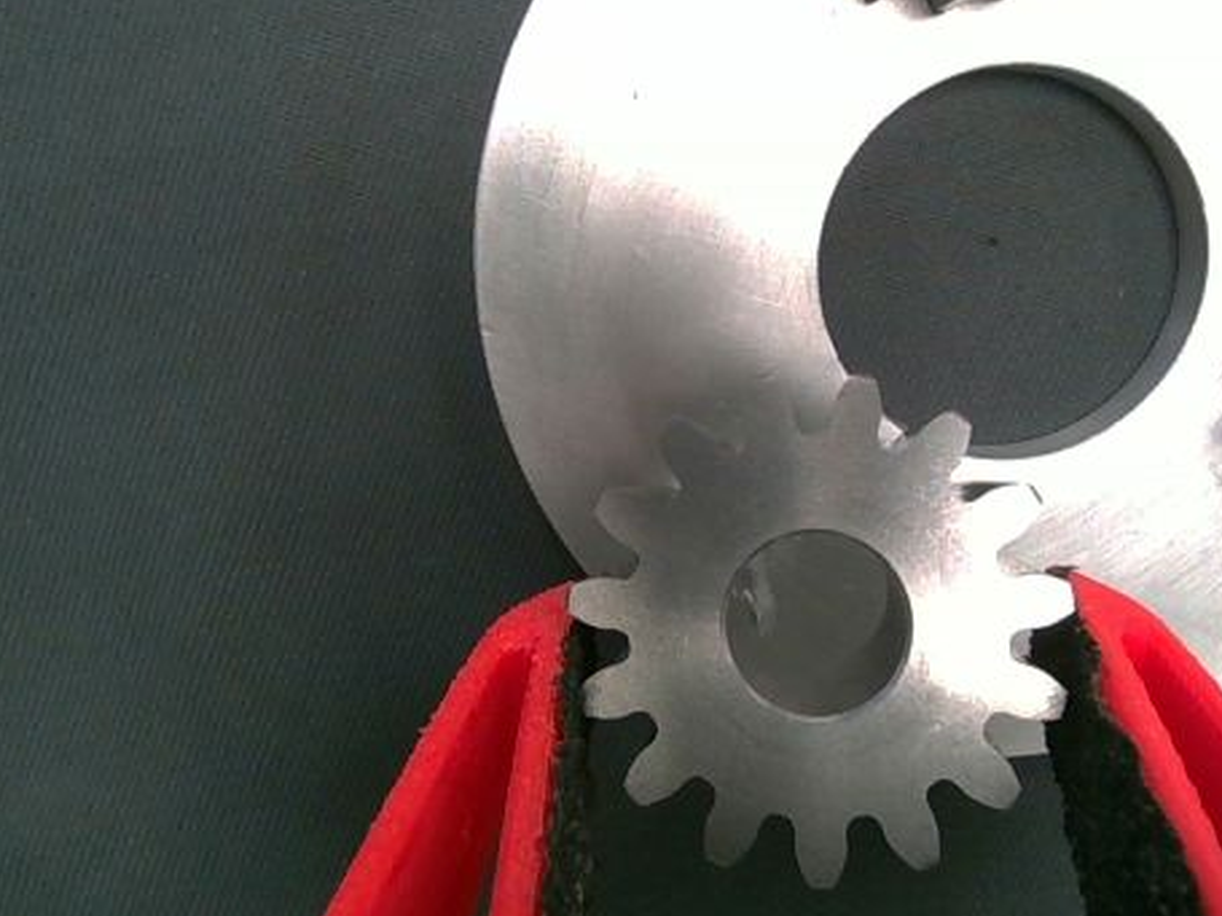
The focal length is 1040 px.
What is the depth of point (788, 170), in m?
0.133
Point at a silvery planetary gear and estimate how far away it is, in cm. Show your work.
Pixel: (817, 740)
Edge pixels: (595, 675), (1068, 592)
Apparent span = √((1068 - 595)² + (675 - 592)²) = 480 px
Physical span ≈ 3.9 cm
Depth = focal length × physical span / apparent span = 1040 × 3.9 / 480 = 8.4 cm
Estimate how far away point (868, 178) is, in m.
0.140
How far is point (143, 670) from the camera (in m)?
0.151
